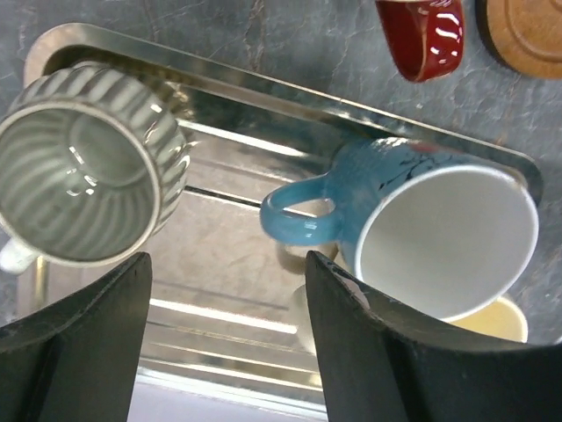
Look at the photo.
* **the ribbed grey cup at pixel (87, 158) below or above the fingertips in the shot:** above
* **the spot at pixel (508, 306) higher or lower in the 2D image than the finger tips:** lower
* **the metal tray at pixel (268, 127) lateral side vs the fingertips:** right
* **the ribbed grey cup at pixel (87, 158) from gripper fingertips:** 14.9 cm
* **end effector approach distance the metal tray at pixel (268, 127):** 11.9 cm
